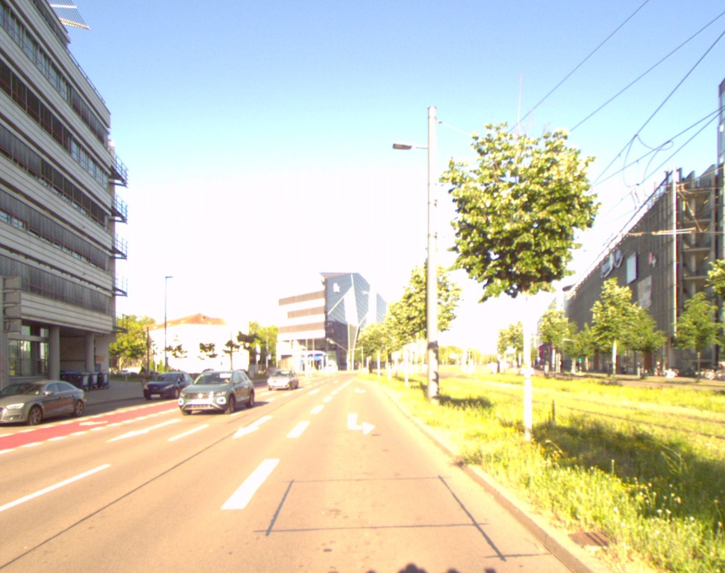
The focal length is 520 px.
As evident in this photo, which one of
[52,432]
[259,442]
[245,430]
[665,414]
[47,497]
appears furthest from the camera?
[665,414]

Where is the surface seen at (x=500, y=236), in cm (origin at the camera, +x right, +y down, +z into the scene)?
(215, -73, 838)

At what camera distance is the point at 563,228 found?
8.14 m

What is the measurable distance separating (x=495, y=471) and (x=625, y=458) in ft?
11.0

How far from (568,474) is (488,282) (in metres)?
3.45

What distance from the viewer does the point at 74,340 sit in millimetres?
42426

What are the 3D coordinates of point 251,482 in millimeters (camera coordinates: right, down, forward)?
(-1635, 2875, 7172)

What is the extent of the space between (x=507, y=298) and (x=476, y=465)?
325 cm

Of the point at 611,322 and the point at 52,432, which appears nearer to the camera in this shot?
the point at 52,432

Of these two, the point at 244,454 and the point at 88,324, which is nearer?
the point at 244,454

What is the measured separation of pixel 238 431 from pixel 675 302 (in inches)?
2575

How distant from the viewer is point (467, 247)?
9.48 meters

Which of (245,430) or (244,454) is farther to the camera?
(245,430)

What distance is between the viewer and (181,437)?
1241 cm

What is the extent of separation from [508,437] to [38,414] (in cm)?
1436

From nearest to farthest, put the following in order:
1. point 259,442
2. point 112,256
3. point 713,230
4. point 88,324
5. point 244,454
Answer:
point 244,454
point 259,442
point 88,324
point 112,256
point 713,230

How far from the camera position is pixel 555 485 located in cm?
554

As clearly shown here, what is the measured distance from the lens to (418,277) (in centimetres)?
1966

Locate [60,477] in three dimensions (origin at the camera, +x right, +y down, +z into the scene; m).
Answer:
(-4.94, 3.11, 7.89)

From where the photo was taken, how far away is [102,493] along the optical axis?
22.1ft

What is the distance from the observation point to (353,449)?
32.5ft

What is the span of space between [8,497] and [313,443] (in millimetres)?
5690

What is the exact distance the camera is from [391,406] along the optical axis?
64.4ft
